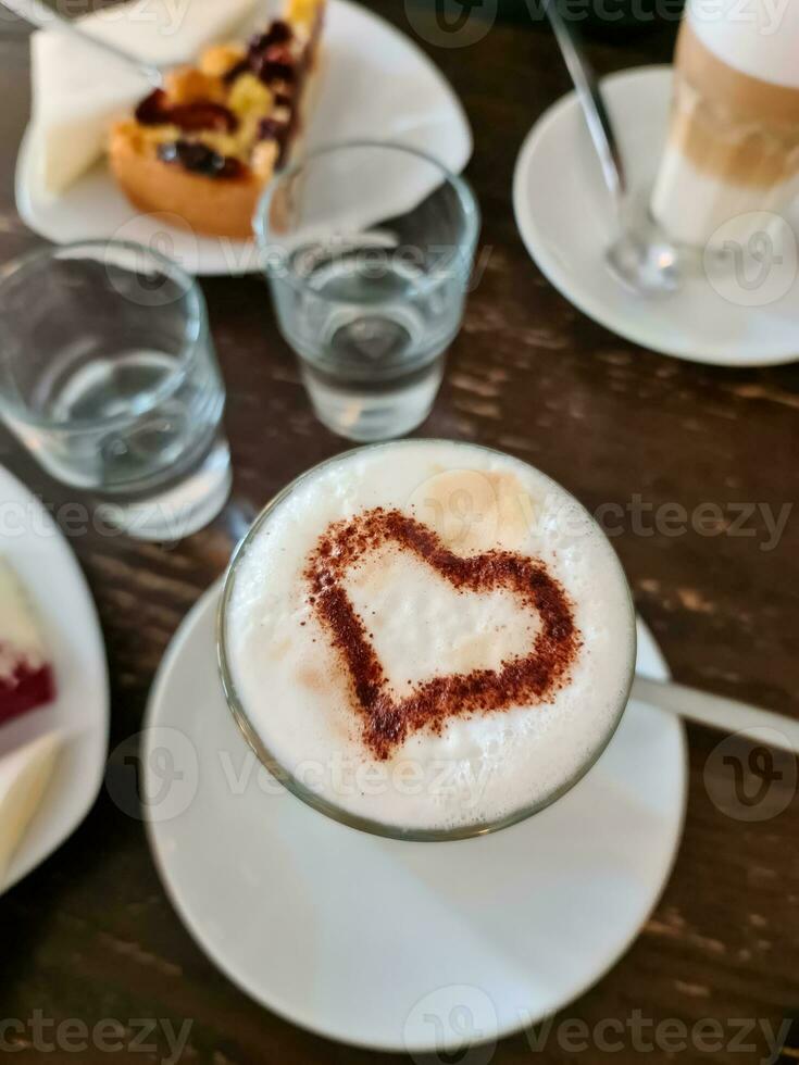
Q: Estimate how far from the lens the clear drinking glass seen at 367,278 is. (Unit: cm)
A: 40.4 centimeters.
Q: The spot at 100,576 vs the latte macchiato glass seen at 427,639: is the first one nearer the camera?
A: No.
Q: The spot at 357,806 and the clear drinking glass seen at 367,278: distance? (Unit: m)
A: 0.186 meters.
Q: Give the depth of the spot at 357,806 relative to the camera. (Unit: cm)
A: 27.4 centimeters.
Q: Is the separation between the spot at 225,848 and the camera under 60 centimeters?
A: Yes.
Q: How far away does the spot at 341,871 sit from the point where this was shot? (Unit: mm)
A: 318 millimeters.
